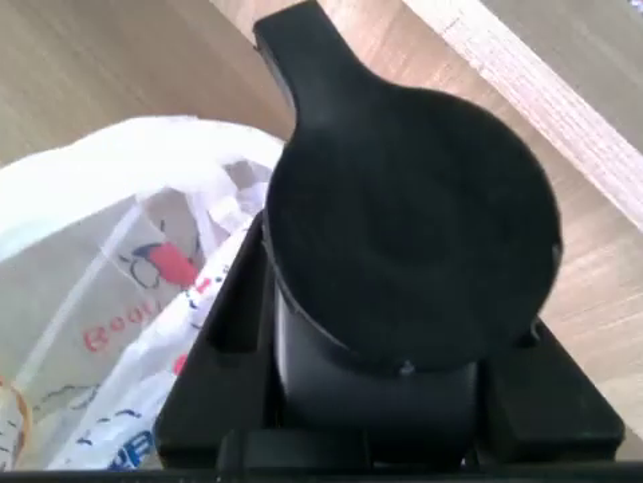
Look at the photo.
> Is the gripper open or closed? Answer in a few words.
Can't tell from this view
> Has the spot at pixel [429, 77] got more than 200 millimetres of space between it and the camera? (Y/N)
Y
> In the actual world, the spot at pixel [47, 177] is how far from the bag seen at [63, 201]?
23 millimetres
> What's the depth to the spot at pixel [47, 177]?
264 millimetres
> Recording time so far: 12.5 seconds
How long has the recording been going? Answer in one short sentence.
The recording has been going for 12.5 seconds.
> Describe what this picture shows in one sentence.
A black object with a flat round top and a short tab is in front of the camera, with a printed white plastic bag to its left and a wood-look surface behind.
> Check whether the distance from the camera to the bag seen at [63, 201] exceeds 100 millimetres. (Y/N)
Y
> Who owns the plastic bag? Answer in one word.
Unknown
